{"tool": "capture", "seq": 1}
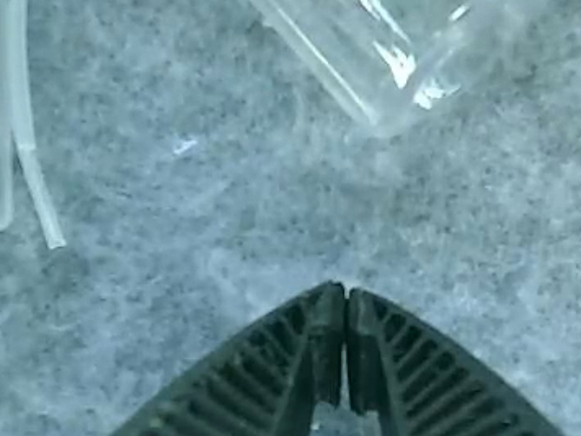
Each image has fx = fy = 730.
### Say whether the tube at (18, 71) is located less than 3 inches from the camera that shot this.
No.

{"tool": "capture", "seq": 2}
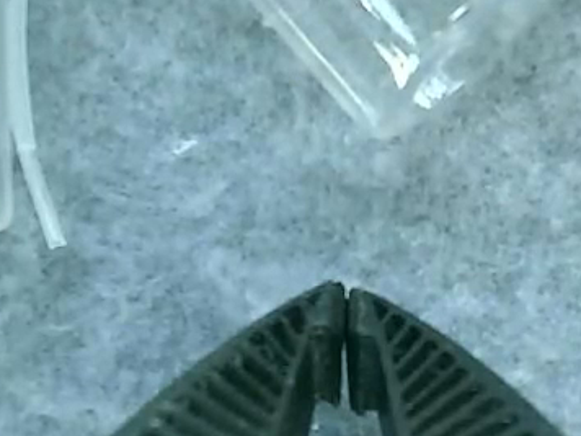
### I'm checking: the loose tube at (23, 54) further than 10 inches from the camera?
No.

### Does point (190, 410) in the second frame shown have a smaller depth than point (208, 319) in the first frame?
Yes.

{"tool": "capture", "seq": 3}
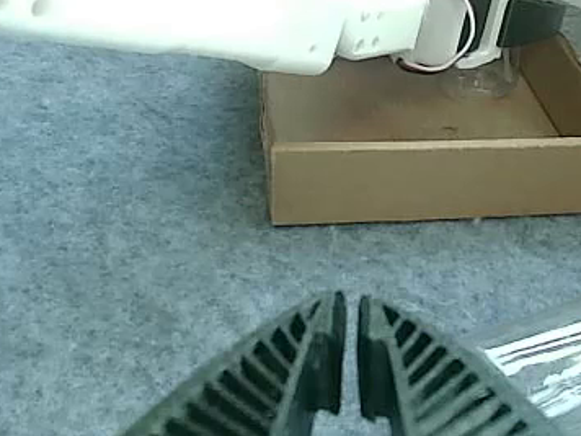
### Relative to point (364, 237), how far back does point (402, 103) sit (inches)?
3.0 inches.

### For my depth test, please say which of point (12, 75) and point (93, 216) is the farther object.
Point (12, 75).

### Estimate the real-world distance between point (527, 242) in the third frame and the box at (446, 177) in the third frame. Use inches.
1.8 inches.

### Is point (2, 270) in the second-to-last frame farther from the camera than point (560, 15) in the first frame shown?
Yes.

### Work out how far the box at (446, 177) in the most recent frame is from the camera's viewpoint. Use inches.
11.5 inches.

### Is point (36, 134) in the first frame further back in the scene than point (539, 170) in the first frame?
Yes.

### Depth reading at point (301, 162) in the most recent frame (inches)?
11.1 inches.

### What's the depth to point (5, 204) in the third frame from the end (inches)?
6.0 inches.

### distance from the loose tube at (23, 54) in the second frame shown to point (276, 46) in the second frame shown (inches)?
2.0 inches.

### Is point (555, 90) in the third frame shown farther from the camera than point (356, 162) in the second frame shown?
Yes.

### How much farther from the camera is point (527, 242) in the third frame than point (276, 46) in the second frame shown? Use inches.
6.2 inches.

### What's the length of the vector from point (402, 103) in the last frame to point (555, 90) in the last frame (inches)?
3.1 inches.

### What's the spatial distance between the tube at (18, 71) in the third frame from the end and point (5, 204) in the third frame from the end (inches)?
1.1 inches.

